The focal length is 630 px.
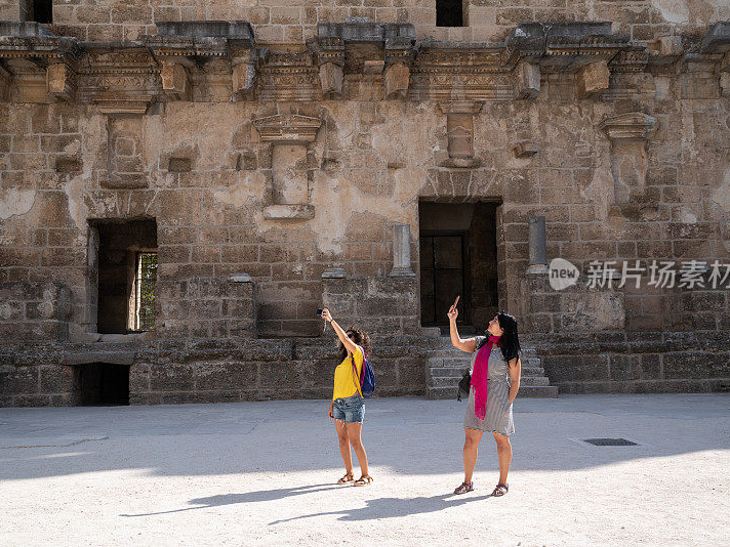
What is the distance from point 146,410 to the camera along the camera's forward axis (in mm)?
8051

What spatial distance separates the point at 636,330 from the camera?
394 inches

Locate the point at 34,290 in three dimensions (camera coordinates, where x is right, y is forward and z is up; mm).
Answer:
(-4641, 8812, -237)

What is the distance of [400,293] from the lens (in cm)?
914

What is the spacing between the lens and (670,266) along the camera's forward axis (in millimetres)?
10008

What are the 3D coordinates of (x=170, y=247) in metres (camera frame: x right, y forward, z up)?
(-3.03, 9.79, 0.41)

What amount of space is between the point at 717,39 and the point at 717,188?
2310 millimetres

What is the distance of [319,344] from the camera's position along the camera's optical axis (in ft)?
29.6

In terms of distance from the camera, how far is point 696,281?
32.4ft

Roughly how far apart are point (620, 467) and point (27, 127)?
9667mm

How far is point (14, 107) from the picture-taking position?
9.86m

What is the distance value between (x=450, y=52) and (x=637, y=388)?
5859 mm

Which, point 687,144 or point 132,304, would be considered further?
point 132,304

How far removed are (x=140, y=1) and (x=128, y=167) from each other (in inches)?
105

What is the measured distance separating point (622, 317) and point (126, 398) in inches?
345

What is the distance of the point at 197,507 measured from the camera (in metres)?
3.54

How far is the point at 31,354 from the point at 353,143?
563 cm

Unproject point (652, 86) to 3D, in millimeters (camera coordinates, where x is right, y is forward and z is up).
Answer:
(4705, 10258, 3062)

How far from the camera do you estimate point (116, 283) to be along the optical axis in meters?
13.3
